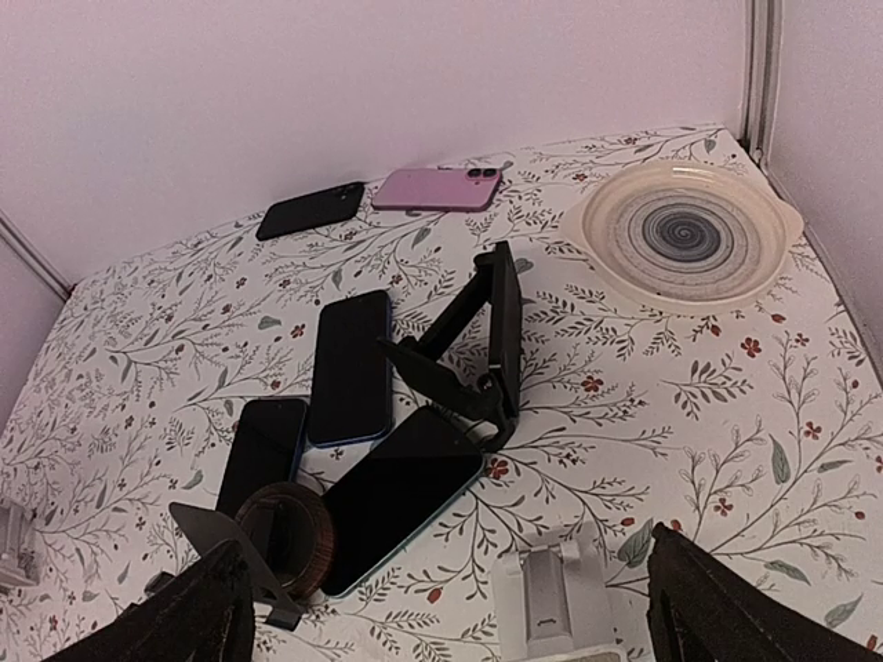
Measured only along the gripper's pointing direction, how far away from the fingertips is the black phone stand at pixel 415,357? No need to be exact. 197 mm
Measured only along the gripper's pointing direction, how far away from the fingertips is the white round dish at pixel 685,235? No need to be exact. 302 mm
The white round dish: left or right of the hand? right
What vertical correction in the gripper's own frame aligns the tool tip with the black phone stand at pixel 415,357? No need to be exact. 56 mm down
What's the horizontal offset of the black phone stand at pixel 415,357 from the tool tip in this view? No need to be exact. 18 mm left
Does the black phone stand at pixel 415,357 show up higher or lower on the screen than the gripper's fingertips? higher
